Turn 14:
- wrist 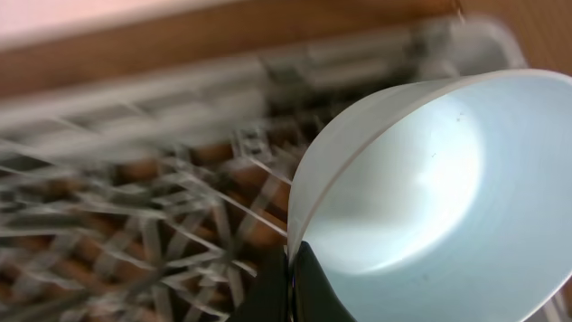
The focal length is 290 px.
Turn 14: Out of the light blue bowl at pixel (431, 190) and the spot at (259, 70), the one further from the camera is the spot at (259, 70).
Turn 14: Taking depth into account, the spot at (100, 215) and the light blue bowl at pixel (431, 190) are 23.4 cm apart.
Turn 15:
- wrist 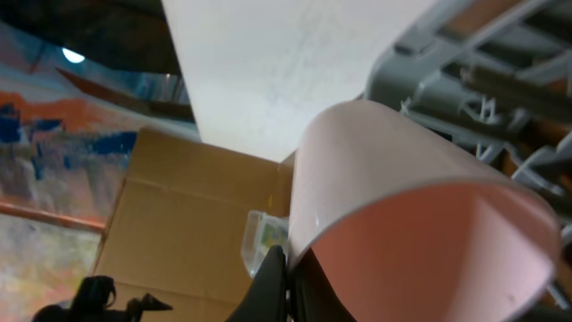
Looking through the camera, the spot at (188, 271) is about 117.3 cm away.
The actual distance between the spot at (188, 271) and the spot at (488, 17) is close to 124.1 cm.
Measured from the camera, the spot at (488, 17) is 17.4 cm away.
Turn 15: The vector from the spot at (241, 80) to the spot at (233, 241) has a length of 80.1 cm.
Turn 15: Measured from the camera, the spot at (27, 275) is 107.3 cm away.
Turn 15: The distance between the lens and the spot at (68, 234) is 111.4 cm.
